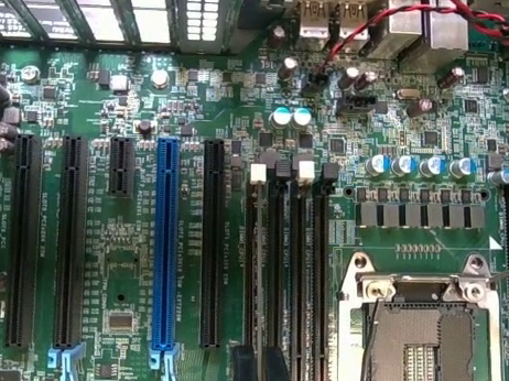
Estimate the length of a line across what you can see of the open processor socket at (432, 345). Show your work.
True span ≈ 7.8 cm
Edge pixels: (337, 345), (500, 346)
Span in the image = √((500 − 337)² + (346 − 345)²) = 163 px
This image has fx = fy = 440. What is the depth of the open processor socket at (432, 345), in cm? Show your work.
Distance = focal length × true span / span in the image = 440 × 7.8 / 163 = 21.1 cm
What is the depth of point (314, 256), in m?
0.195
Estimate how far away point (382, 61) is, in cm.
20.8
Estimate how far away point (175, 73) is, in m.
0.202
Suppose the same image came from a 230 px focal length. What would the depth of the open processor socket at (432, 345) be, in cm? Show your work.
Distance = focal length × true span / span in the image = 230 × 7.8 / 163 = 11.0 cm
